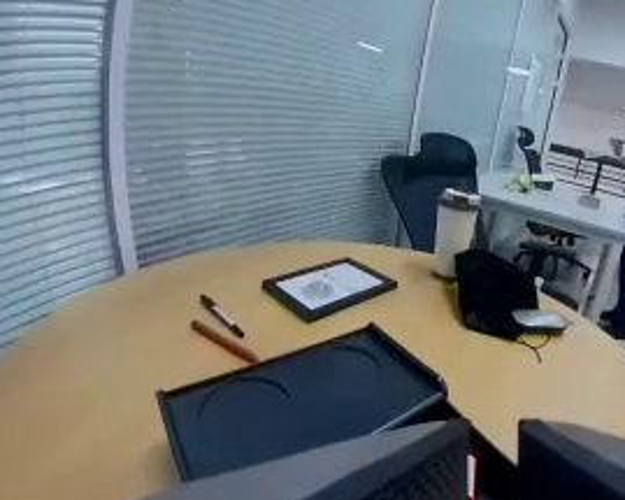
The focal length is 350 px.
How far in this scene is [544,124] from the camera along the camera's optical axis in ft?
10.128

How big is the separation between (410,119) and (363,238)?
53.4 centimetres

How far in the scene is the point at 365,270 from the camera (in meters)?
0.741

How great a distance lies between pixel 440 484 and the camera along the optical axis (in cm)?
8.9

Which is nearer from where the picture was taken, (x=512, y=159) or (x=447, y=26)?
(x=447, y=26)

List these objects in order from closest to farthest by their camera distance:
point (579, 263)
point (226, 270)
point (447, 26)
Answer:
1. point (226, 270)
2. point (447, 26)
3. point (579, 263)

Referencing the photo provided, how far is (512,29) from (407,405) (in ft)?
8.064

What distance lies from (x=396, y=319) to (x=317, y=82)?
2.506 feet

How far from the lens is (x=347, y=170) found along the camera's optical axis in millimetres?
1248

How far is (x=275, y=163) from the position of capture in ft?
3.399

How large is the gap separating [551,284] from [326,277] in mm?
2332

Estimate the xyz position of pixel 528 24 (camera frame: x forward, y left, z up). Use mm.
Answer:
(1963, -1384, 1709)

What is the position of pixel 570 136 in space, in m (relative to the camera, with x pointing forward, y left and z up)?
(3.445, -3.065, 1.525)

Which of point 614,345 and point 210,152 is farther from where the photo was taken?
point 210,152

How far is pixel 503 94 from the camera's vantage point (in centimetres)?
202.1

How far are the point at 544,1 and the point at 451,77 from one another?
1.697 meters

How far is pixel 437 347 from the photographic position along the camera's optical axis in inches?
19.96

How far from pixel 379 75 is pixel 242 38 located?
0.549 m

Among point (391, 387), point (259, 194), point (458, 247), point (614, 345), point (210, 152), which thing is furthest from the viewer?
point (259, 194)

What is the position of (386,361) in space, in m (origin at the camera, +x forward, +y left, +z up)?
(0.385, -0.076, -0.126)

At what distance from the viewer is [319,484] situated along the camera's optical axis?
0.073 metres

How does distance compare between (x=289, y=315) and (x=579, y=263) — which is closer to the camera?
(x=289, y=315)

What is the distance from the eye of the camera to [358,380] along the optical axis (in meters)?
0.363
